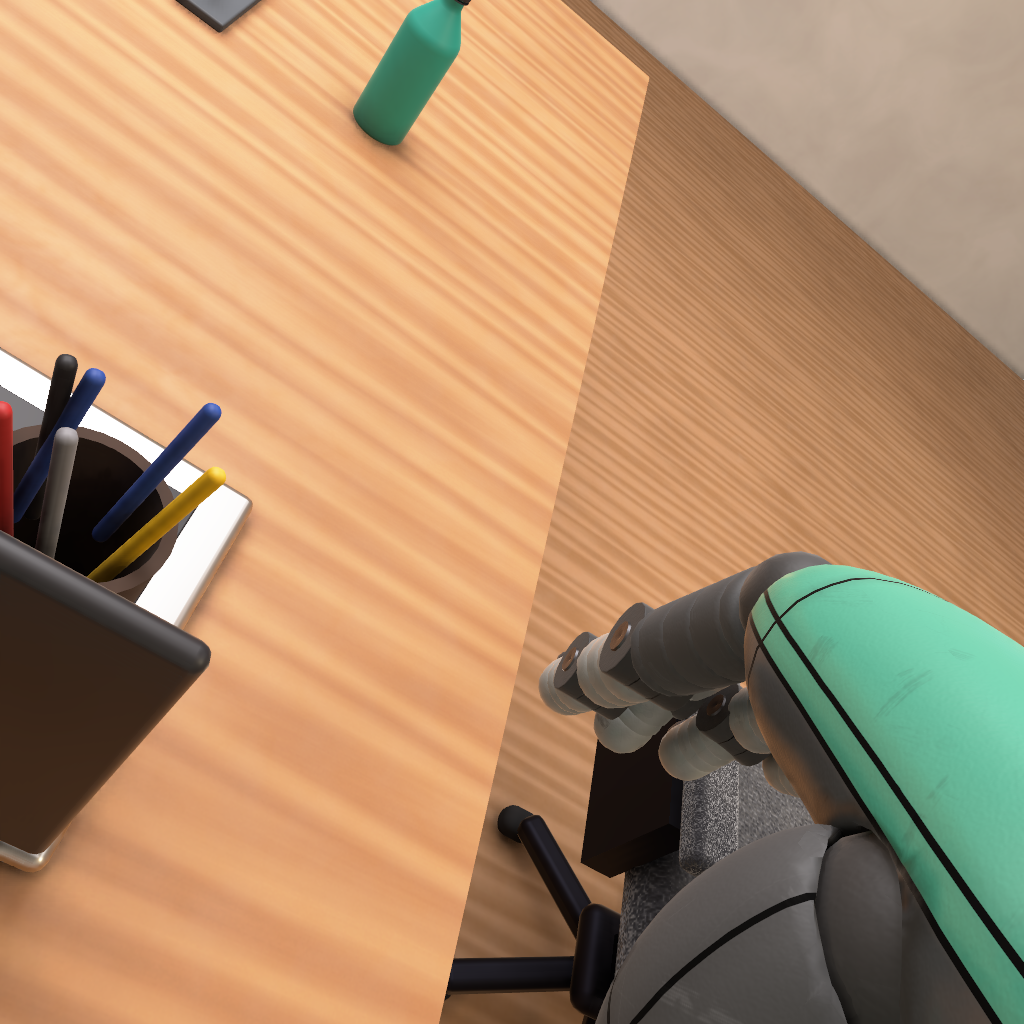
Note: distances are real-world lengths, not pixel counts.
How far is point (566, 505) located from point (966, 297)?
11.917 feet

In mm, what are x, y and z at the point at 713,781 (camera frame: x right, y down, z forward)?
(208, 279, 966)

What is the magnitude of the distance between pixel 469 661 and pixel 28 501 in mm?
387

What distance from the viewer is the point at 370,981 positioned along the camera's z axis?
0.588m

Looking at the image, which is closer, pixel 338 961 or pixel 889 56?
pixel 338 961

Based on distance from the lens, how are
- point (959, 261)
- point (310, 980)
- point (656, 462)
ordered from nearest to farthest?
point (310, 980)
point (656, 462)
point (959, 261)

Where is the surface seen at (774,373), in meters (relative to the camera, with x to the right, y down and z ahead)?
(0.912, -0.481, 3.247)

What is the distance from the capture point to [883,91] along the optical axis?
4239mm

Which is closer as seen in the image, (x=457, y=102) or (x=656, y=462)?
(x=457, y=102)

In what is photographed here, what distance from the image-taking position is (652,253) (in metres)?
3.182

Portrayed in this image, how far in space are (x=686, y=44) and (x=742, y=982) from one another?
15.623ft

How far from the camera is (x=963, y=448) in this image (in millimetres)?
3968

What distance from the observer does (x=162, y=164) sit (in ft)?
2.867

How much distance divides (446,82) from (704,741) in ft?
4.176

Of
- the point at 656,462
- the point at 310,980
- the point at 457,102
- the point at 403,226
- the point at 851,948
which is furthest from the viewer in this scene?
the point at 656,462

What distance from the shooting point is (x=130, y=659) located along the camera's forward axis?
0.342 meters

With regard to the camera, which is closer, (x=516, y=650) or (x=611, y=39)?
(x=516, y=650)

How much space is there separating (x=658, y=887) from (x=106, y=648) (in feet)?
2.722

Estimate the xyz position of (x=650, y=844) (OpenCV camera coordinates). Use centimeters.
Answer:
(15.0, 36.0, 101.3)

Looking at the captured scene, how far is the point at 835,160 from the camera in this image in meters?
4.486

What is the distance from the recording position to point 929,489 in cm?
351.2

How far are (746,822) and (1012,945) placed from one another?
3.748ft

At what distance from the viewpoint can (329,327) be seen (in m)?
0.890
